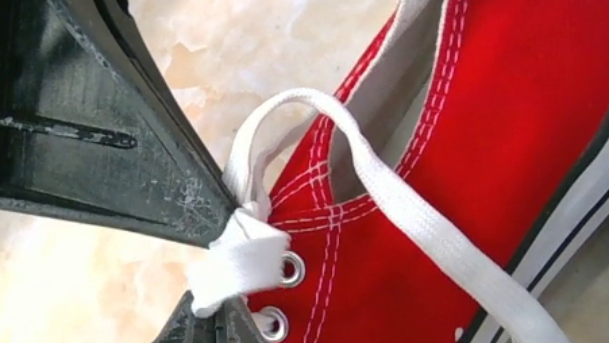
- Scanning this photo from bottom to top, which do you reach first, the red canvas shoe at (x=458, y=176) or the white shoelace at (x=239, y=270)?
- The white shoelace.
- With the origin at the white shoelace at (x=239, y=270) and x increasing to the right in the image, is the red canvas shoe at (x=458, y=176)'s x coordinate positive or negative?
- Positive.
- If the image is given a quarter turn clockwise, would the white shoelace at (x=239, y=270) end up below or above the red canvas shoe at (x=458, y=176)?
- Above.
